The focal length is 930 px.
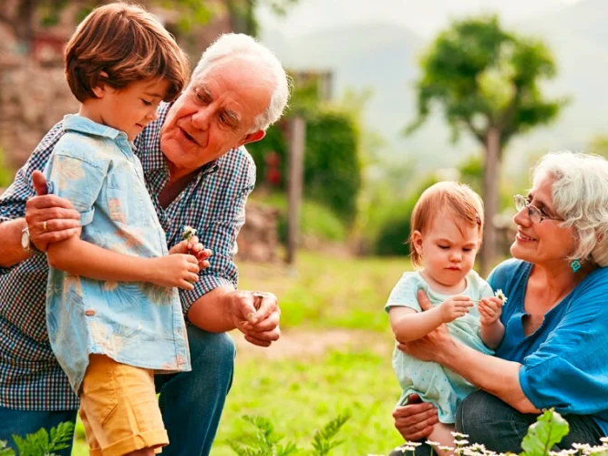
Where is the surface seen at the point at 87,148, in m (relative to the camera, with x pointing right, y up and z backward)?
(-0.58, 0.22, -2.52)

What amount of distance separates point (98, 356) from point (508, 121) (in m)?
27.4

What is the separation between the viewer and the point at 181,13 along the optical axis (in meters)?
15.2

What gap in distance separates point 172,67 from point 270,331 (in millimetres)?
865

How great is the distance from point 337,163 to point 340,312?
1150cm

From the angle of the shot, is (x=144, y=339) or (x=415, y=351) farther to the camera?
(x=415, y=351)

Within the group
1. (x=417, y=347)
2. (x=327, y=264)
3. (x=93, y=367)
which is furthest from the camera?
(x=327, y=264)

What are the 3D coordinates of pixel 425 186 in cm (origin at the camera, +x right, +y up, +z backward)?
(297, 101, -2265)

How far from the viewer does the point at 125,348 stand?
2516mm

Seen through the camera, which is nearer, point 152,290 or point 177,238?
point 152,290

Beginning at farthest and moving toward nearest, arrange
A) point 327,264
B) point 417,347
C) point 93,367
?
1. point 327,264
2. point 417,347
3. point 93,367

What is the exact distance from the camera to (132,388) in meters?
2.50

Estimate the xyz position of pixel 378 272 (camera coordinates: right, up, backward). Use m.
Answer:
(1.31, -0.77, -16.18)

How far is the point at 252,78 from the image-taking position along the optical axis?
306cm

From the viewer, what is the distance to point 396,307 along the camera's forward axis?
10.4ft

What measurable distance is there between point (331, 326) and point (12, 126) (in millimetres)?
8270

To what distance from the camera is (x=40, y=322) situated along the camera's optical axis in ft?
9.50

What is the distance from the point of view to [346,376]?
7.15 m

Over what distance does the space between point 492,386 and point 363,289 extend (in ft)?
32.2

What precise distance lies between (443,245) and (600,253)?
1.69ft

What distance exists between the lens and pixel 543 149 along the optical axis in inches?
1835

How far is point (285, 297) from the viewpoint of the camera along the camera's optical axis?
11030 millimetres

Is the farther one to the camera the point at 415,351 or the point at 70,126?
the point at 415,351
